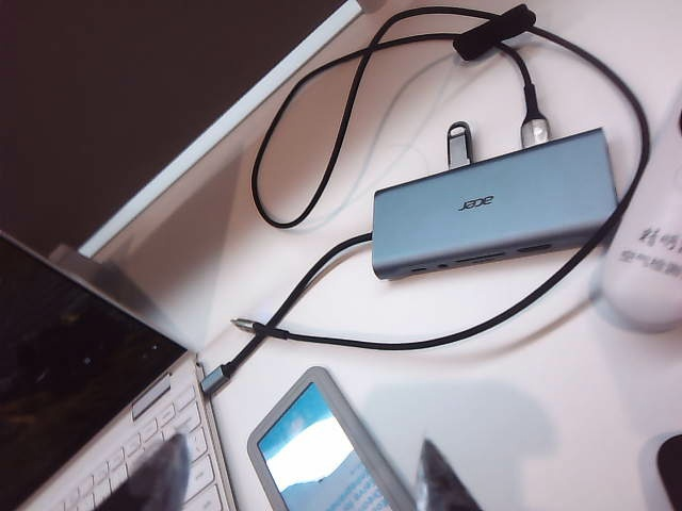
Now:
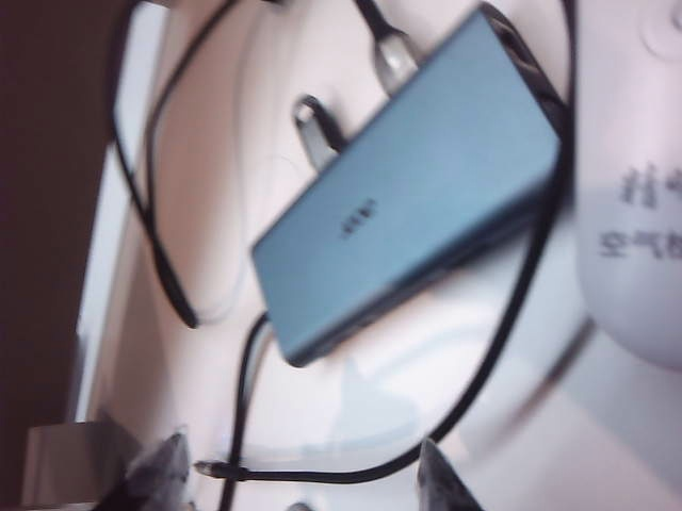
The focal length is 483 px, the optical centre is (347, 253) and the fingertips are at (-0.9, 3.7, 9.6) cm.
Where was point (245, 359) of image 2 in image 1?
[325, 260]
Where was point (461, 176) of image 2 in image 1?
[554, 204]
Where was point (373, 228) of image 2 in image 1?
[484, 211]
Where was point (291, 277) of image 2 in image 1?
[404, 219]
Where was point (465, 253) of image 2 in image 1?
[535, 245]
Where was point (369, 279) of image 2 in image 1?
[464, 239]
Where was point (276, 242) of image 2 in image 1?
[400, 195]
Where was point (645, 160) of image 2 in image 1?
[657, 226]
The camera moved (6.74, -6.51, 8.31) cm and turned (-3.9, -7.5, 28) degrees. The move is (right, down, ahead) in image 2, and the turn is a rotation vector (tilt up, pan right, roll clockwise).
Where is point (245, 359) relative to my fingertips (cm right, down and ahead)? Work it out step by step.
Same point in image 1: (325, 260)
Lens distortion: small
With the camera's turn undone = (325, 260) rotated by (3.9, 7.5, -28) degrees = (384, 223)
Parallax in x = 384 − 245 = 139 px
Pixels from centre = 384 − 347 = 37 px
Depth = (focal length × move right − pixels from centre × move ahead) ÷ parallax = (483 × 6.74 − 37 × 8.31) ÷ 139 = (3255.42 − 307.47) ÷ 139 = 2947.95 ÷ 139 = 21.2 cm
Right of the camera = (x − centre x) × depth ÷ focal length = (245 − 347) × 21.2 ÷ 483 = -4.5 cm
Down from the camera = (y − centre y) × depth ÷ focal length = (359 − 253) × 21.2 ÷ 483 = 4.7 cm
Offset = (right, down, depth) − fingertips = (-4.5, 4.7, 21.2) − (-0.9, 3.7, 9.6) = (-3.6, 1.0, 11.6) cm
Between the fingers? no
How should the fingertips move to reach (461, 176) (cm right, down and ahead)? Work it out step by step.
Same point in image 1: (554, 204)
Lens distortion: small
With the camera's turn undone = (554, 204) rotated by (3.9, 7.5, -28) degrees = (575, 52)
Parallax in y = 52 − 176 = -124 px
Pixels from centre = 52 − 253 = -201 px
Depth = (focal length × move down − pixels from centre × move ahead) ÷ parallax = (483 × (-6.51) − (-201) × 8.31) ÷ (-124) = (-3144.33 − (-1670.31)) ÷ (-124) = -1474.02 ÷ (-124) = 11.9 cm
Right of the camera = (x − centre x) × depth ÷ focal length = (461 − 347) × 11.9 ÷ 483 = 2.8 cm
Down from the camera = (y − centre y) × depth ÷ focal length = (176 − 253) × 11.9 ÷ 483 = -1.9 cm
Offset = (right, down, depth) − fingertips = (2.8, -1.9, 11.9) − (-0.9, 3.7, 9.6) = (3.7, -5.6, 2.3) cm
Between the fingers? no
